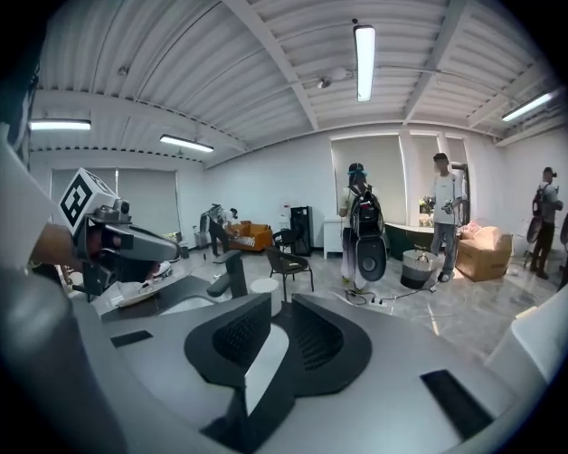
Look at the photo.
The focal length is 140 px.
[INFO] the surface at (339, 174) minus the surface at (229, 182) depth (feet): -3.4
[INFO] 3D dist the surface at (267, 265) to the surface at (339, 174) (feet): 8.0
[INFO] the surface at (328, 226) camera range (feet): 8.2
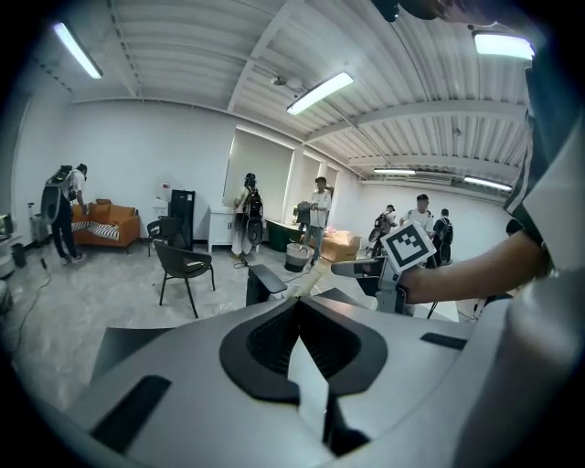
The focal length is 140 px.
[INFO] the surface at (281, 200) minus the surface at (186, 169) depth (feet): 4.9
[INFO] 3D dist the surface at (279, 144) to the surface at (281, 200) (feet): 4.6
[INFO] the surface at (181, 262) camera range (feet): 3.0
